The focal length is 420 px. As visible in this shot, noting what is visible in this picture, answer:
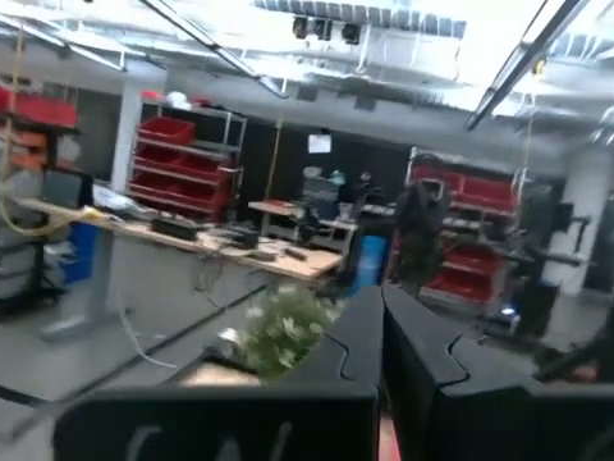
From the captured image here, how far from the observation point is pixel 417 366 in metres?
0.069

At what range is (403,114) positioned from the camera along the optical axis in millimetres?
5179

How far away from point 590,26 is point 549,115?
137.2 cm

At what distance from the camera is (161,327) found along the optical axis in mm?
3186

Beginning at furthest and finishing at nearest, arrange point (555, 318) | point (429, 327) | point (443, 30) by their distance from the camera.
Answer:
point (555, 318) → point (443, 30) → point (429, 327)

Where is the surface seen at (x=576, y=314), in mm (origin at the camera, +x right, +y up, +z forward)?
(3080, -959, 4439)

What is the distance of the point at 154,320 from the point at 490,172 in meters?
4.041

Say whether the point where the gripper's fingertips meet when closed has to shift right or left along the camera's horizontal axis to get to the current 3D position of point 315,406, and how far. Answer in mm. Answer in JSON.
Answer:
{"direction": "left", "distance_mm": 19}

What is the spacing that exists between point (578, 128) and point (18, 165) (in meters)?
5.266

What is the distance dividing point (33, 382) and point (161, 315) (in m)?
1.178

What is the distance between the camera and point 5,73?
16.529ft

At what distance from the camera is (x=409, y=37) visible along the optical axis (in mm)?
4448

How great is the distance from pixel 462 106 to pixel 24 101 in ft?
13.978

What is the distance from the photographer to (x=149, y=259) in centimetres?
487.0

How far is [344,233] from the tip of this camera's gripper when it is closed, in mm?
4846

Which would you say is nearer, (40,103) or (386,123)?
(40,103)

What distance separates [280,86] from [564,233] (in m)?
3.885

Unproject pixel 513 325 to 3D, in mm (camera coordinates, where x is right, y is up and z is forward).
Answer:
(2177, -1004, 4158)

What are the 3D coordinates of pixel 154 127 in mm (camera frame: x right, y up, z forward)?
(-2039, 1385, 5767)

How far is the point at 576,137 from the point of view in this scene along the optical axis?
449.0 cm

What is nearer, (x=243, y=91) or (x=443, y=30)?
(x=443, y=30)

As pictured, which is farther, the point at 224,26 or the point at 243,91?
the point at 243,91

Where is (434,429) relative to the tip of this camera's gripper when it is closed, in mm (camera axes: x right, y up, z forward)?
(0, -10, -46)

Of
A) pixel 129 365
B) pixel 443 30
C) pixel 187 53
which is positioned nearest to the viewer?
pixel 129 365

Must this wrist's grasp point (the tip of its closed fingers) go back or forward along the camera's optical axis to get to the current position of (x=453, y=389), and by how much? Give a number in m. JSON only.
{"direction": "back", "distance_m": 0.052}

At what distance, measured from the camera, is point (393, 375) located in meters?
0.086

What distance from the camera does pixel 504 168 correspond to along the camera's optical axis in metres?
4.837
